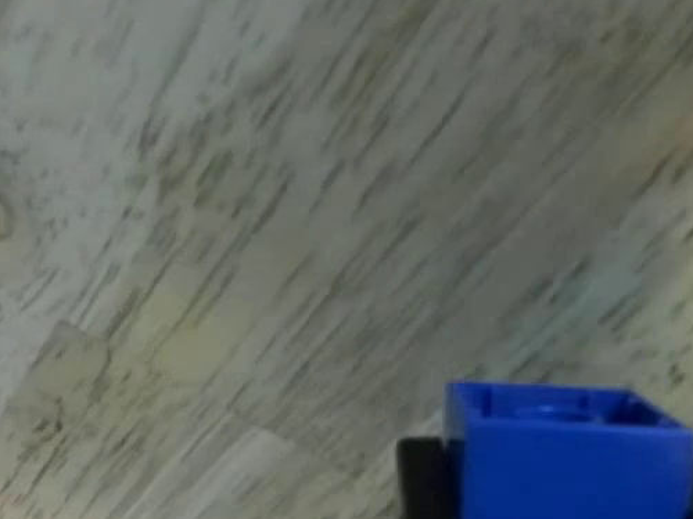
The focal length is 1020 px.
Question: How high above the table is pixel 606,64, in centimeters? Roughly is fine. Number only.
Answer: 0

